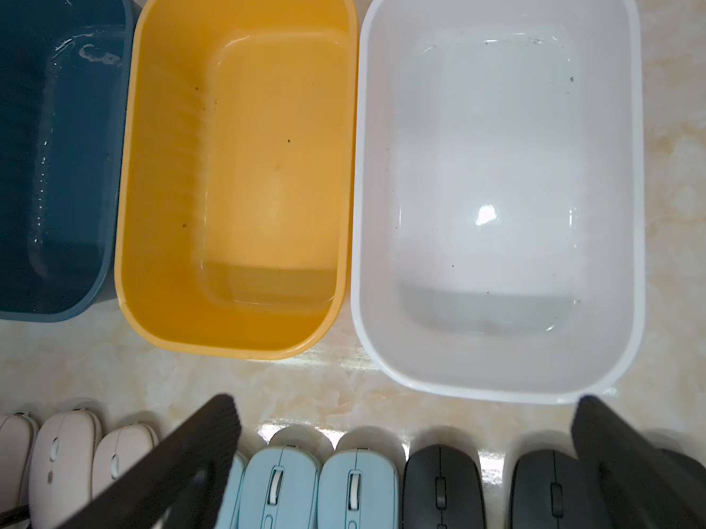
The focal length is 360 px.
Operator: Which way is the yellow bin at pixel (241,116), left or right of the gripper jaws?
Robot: left
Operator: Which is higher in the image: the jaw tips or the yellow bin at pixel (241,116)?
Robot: the yellow bin at pixel (241,116)
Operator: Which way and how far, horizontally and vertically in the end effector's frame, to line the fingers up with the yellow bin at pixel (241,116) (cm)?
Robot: left by 14.1 centimetres, up by 2.5 centimetres
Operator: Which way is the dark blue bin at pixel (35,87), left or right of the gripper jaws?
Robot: left
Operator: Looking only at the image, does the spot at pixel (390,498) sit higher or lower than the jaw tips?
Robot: lower
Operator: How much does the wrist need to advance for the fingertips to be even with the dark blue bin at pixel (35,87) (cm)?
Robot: about 27.3 centimetres
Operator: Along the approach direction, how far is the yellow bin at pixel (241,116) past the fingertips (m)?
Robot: about 0.243 metres
